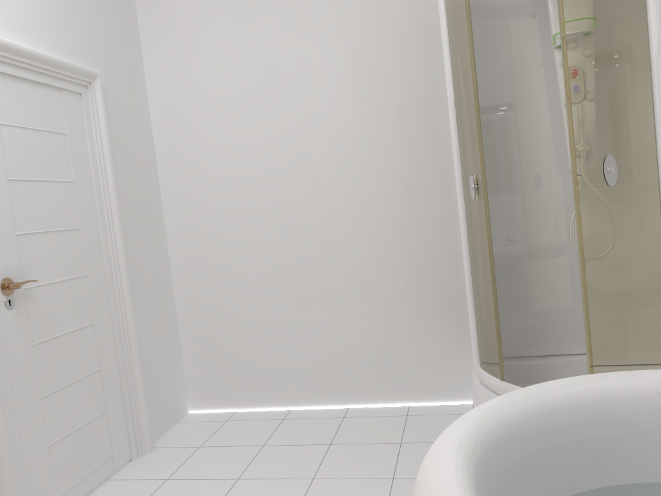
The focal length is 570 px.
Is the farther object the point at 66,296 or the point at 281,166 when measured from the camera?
the point at 281,166

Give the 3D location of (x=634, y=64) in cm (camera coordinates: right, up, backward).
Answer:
(101, 60, -189)

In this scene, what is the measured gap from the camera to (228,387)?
331cm

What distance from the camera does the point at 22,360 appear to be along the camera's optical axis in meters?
2.15

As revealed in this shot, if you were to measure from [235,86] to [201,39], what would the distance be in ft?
1.06

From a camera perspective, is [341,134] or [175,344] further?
[175,344]

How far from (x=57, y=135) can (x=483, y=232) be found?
1862 millimetres

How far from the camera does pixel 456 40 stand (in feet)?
7.91

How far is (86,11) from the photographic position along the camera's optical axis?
276 cm

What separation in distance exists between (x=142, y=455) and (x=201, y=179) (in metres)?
1.48

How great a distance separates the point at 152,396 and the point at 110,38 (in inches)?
73.2

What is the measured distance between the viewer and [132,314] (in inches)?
110

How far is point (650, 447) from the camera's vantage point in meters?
1.24

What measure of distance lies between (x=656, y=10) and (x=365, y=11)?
148 centimetres

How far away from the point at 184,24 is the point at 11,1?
103 centimetres

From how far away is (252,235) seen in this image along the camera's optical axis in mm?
3188

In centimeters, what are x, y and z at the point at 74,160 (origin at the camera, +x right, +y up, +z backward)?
(-114, 39, -255)

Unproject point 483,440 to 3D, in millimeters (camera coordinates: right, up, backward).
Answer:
(286, -362, -1074)

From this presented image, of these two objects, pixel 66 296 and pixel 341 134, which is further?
pixel 341 134

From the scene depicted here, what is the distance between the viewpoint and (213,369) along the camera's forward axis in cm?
331

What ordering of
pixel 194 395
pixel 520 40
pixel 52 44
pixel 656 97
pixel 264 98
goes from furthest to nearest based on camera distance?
1. pixel 194 395
2. pixel 264 98
3. pixel 520 40
4. pixel 52 44
5. pixel 656 97

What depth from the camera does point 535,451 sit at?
3.88ft

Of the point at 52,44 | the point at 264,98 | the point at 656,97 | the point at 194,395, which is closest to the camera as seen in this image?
the point at 656,97
